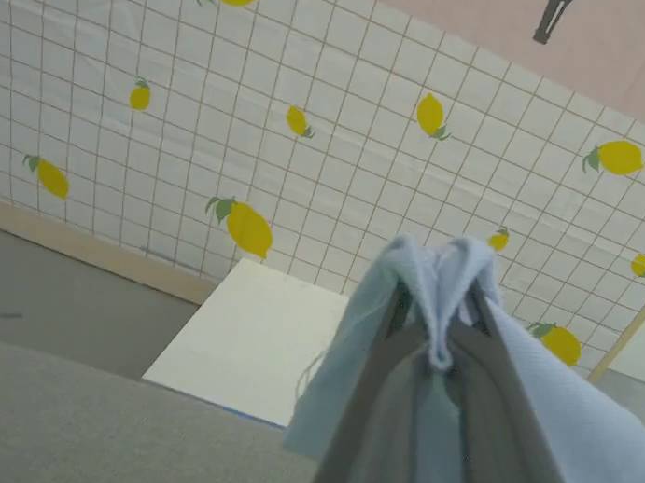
Query: If I'm looking through this camera, how far away is the lemon-patterned tiled wall at pixel x=343, y=131?
A. 68 cm B. 116 cm C. 333 cm D. 196 cm
Result: A. 68 cm
Query: Please report the distance between the lens and the white block at pixel x=245, y=343.
A. 68 cm B. 38 cm
Result: A. 68 cm
Query: Please report the distance between the lens and the spot at pixel x=525, y=265.
A. 70 cm B. 123 cm
Result: A. 70 cm
Query: distance camera the spot at pixel x=442, y=64
A. 14 cm B. 29 cm C. 60 cm D. 126 cm
Result: C. 60 cm
Query: what depth is the spot at pixel x=476, y=170 at
A. 43 cm B. 66 cm
Result: B. 66 cm
Query: For this image, determine the depth of the spot at pixel x=446, y=20.
A. 58 cm B. 94 cm
Result: A. 58 cm
